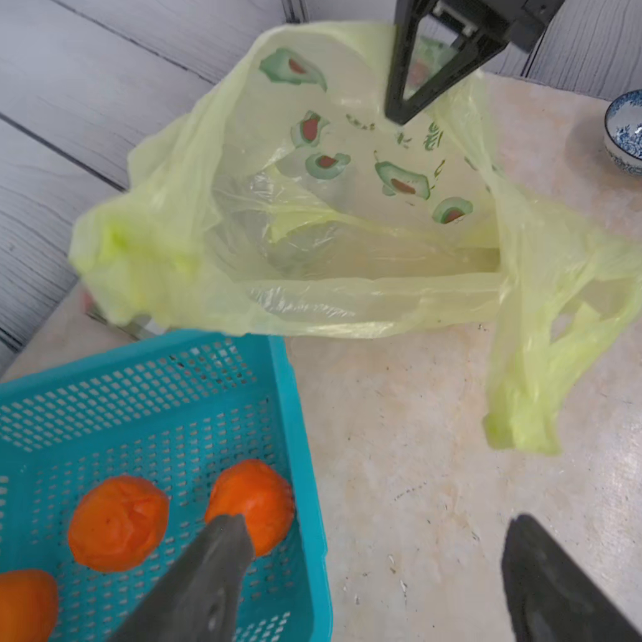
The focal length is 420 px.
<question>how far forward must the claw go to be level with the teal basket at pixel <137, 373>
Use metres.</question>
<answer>It's 0.25 metres.</answer>
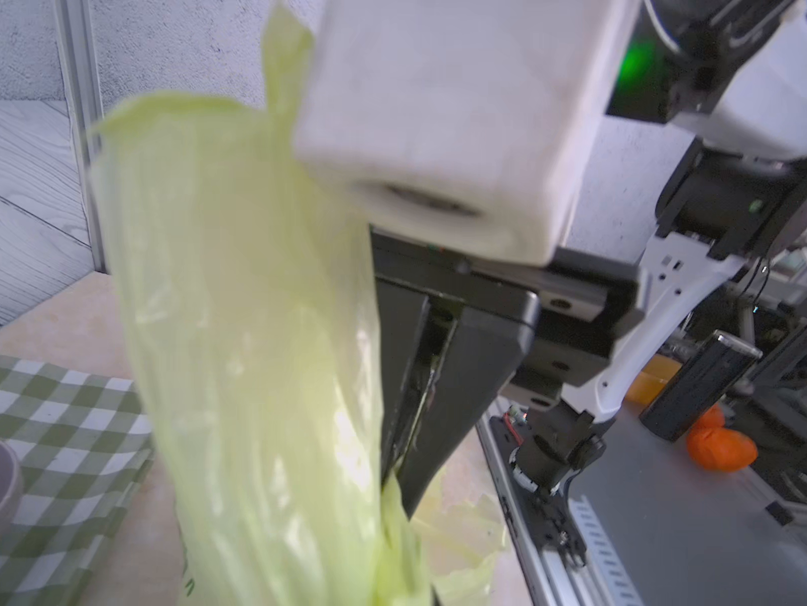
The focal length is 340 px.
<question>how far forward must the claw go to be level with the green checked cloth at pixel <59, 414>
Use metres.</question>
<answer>It's 0.22 metres.</answer>
